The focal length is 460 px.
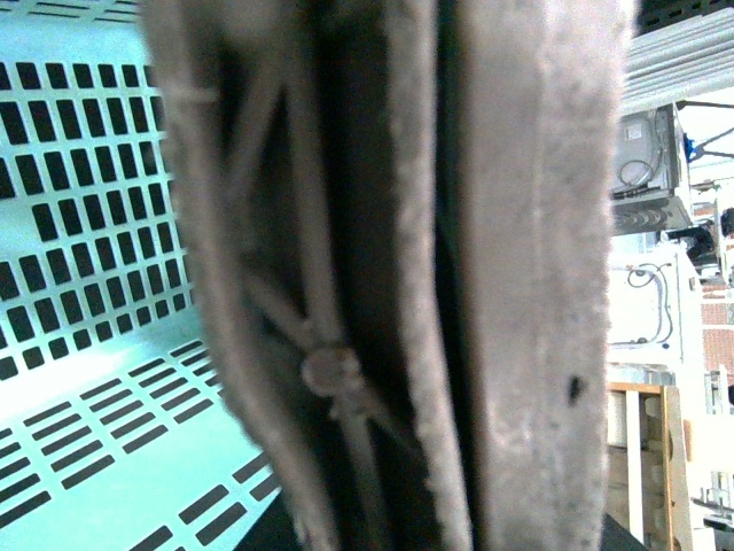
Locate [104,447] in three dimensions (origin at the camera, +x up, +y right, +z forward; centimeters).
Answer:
(-8.8, -13.9, 24.2)

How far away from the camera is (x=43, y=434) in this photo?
9.69 inches

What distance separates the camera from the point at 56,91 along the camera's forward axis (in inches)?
9.28

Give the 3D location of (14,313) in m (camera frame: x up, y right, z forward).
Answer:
(-0.018, -0.191, 0.245)

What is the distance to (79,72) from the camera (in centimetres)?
24.1

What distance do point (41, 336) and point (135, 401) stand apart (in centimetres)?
6.3

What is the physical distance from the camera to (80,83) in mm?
243

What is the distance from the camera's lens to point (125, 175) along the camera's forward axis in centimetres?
27.6

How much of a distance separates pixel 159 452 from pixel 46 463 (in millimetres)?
55

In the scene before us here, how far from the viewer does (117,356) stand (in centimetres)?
29.0

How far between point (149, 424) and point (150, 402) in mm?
18

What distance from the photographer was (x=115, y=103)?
10.30 inches

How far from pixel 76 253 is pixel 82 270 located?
0.43 inches

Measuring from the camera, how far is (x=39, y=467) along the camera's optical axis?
22.9cm

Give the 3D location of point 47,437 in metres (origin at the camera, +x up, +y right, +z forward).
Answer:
(-0.084, -0.172, 0.244)

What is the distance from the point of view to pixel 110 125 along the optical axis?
262 millimetres

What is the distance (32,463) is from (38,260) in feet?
0.348

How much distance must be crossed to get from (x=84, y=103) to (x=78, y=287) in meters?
0.104
